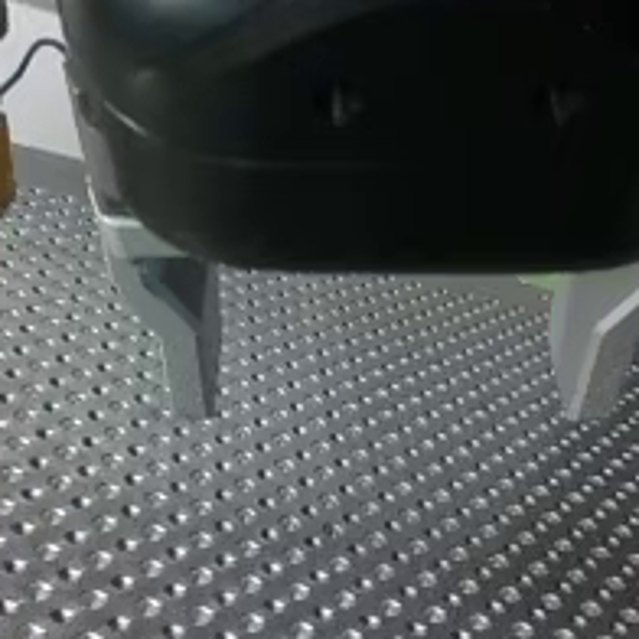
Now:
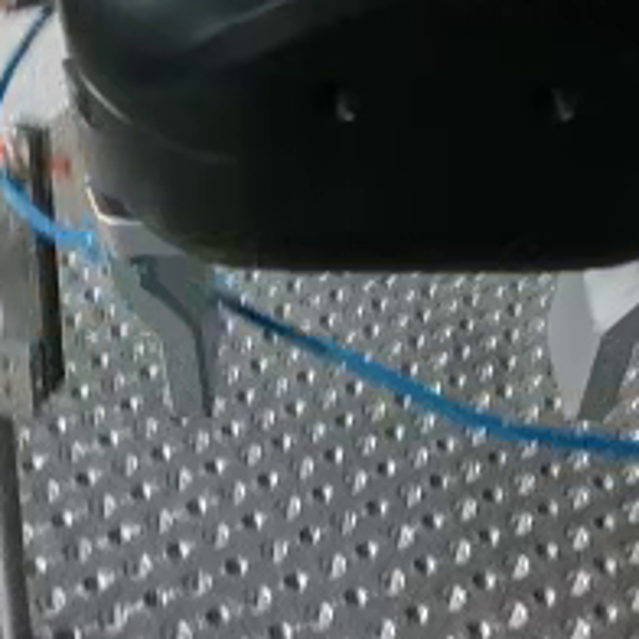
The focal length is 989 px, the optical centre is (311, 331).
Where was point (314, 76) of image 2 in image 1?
on the gripper
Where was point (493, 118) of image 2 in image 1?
on the gripper
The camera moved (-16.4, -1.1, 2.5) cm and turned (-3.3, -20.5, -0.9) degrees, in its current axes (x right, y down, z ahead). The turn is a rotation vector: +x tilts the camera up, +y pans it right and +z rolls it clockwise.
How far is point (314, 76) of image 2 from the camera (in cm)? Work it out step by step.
In image 1: it moves with the camera, so can't triangulate
Depth ≈ 7.8 cm
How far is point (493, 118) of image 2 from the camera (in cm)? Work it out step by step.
In image 1: it moves with the camera, so can't triangulate
Depth ≈ 8.1 cm
